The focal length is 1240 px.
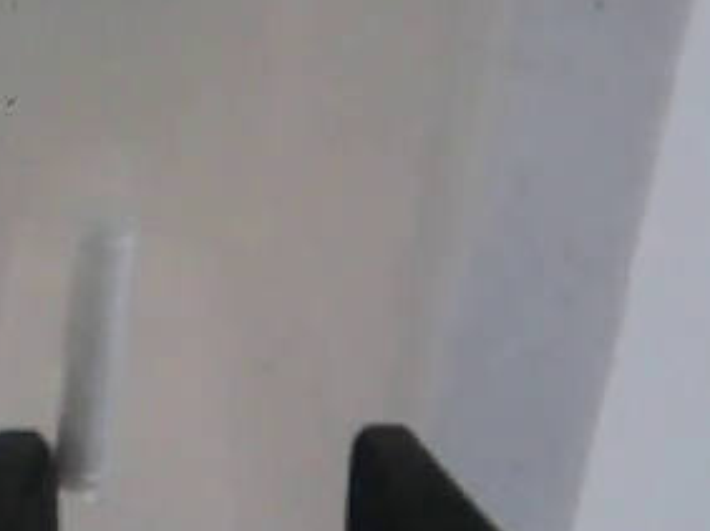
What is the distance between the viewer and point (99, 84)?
12.9 cm

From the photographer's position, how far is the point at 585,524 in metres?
0.164

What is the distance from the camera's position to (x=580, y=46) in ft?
0.454

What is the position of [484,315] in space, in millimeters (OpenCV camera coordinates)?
(15, 6, 149)

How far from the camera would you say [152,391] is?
0.144 metres

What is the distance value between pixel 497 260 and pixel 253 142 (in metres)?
0.032

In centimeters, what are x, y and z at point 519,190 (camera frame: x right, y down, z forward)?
(1.9, -0.9, 14.4)

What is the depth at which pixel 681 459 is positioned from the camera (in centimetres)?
16.4

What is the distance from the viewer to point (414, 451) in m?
0.111

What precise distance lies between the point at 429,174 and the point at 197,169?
2.6cm

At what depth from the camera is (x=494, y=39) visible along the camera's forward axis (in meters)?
0.136

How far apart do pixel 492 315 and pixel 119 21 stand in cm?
5.6

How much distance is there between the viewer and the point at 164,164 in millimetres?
133

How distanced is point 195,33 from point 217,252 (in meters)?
0.025

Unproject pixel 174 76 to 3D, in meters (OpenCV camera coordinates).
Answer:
(-0.019, -0.020, 0.130)

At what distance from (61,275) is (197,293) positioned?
1.6 centimetres

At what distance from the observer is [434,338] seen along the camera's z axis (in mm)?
149
